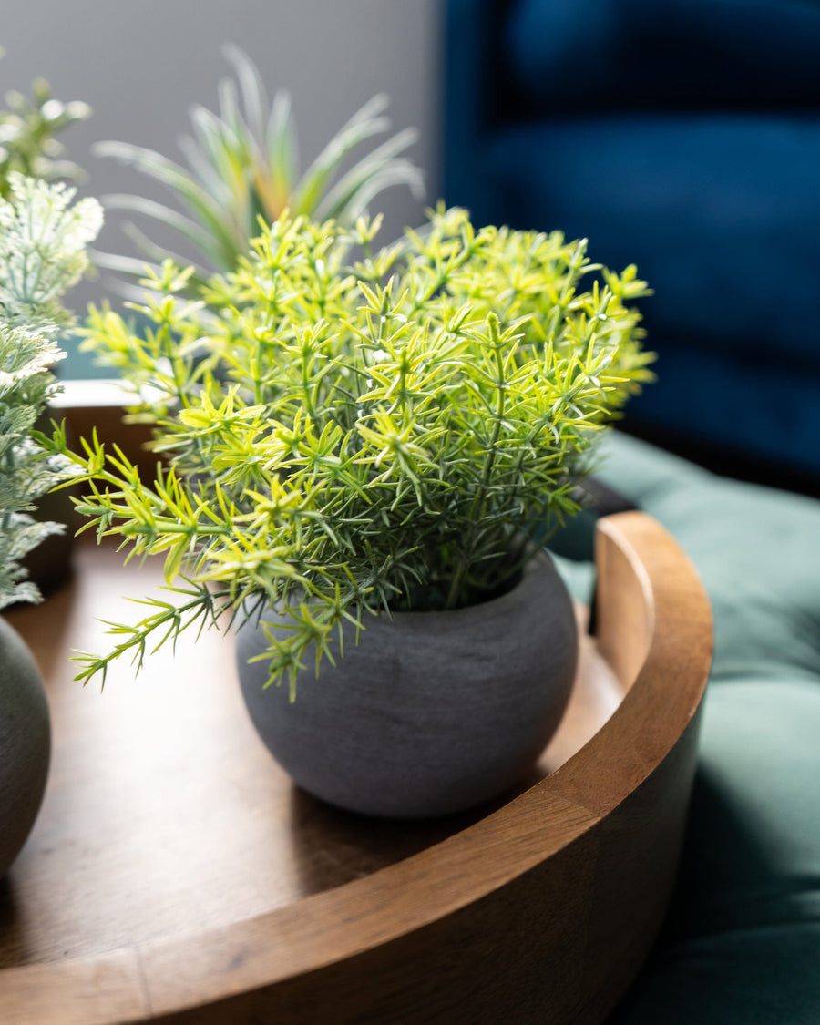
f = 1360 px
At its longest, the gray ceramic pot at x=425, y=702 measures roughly 10.1 centimetres.
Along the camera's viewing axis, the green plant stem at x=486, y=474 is 39.1 centimetres out.
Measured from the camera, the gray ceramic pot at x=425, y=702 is 41.9 centimetres away.
